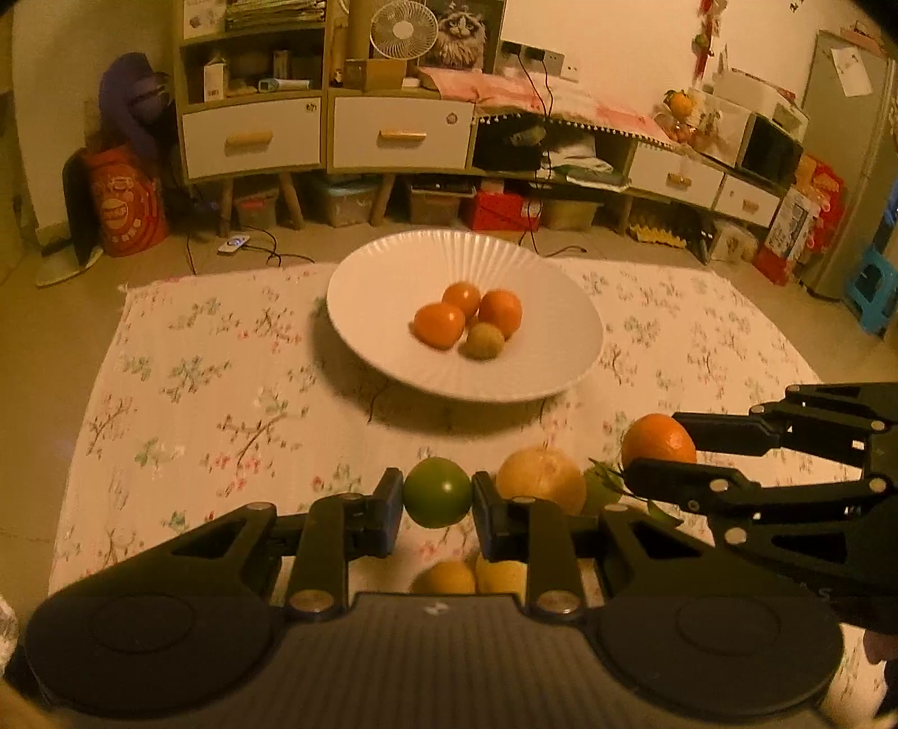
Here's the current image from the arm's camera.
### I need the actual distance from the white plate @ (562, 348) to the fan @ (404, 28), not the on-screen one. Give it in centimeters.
Looks like 107.2 cm.

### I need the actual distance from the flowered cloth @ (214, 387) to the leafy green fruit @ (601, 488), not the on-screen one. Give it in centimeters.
Looks like 26.4 cm.

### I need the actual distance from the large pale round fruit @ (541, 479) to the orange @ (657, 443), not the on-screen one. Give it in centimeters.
Looks like 6.7 cm.

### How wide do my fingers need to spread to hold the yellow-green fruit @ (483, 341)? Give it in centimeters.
The yellow-green fruit @ (483, 341): about 2.9 cm.

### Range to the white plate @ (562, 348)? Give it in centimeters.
Looks like 30.6 cm.

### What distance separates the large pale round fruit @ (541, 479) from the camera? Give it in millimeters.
About 207 mm from the camera.

